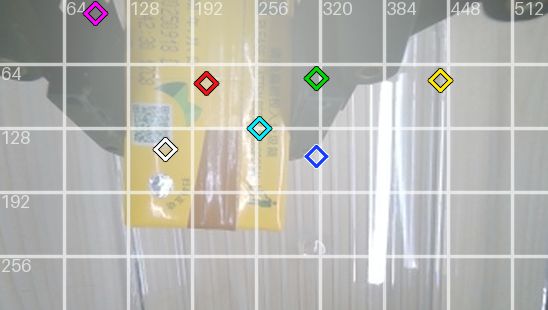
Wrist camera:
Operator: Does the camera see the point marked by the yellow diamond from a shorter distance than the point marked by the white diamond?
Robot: no
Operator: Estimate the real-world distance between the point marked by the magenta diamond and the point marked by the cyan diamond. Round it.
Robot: As the crow flies, the point marked by the magenta diamond to the point marked by the cyan diamond is 4 centimeters.
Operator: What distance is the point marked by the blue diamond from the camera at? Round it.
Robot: The point marked by the blue diamond appears at a camera distance of 20 centimeters.
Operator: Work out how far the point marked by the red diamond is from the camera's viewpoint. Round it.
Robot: Measured from the camera, the point marked by the red diamond is 8 centimeters away.
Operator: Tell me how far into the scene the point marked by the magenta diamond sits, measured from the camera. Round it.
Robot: Relative to the camera, the point marked by the magenta diamond sits at a depth of 7 centimeters.
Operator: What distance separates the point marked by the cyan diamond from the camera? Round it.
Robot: The point marked by the cyan diamond is at a depth of 8 centimeters.
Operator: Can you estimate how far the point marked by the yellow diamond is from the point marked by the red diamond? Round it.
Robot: The segment joining the point marked by the red diamond and the point marked by the yellow diamond has a length of 16 centimeters.
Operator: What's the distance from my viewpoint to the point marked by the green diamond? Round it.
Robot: From the lens, the point marked by the green diamond is about 7 centimeters away.
